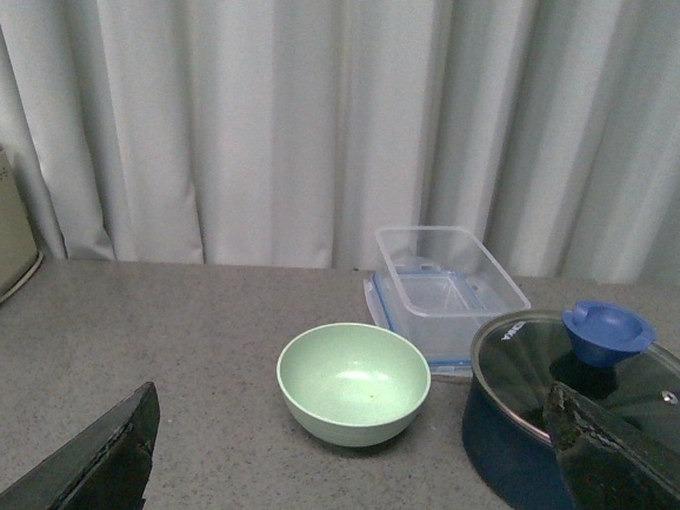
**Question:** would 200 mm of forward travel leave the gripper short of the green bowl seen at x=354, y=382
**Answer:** Yes

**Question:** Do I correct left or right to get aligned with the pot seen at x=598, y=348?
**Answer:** right

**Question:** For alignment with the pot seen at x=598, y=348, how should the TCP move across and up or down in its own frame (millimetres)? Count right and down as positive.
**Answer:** 193, 125

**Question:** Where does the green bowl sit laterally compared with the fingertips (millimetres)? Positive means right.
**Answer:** 42

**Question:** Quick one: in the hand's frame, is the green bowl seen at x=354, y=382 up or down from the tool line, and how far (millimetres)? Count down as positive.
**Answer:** 250

